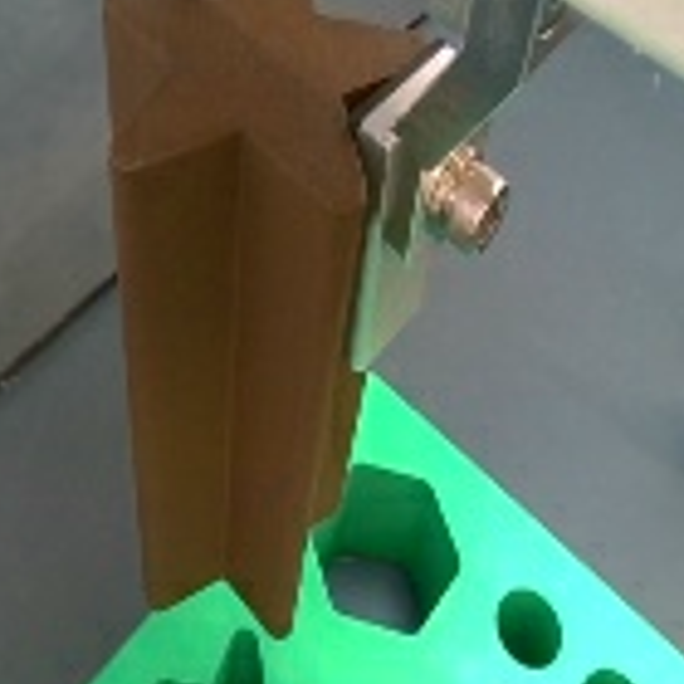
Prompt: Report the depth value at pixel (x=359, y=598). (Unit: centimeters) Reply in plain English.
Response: Roughly 31.5 cm from the viewpoint.

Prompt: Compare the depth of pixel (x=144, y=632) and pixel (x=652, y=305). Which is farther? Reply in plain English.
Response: It would be pixel (x=652, y=305).

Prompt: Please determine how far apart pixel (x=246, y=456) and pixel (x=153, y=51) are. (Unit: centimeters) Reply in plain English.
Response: Roughly 6.3 cm.

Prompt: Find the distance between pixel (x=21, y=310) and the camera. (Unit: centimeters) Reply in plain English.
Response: Looks like 35.5 cm.

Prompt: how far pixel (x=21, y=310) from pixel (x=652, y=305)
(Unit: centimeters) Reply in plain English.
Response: ~32.2 cm

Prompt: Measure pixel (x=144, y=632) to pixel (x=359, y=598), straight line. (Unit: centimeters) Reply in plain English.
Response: ~9.9 cm

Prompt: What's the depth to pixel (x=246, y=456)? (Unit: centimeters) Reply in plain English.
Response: Maybe 15.6 cm.

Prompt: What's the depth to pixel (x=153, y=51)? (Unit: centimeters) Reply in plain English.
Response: Its depth is about 12.4 cm.

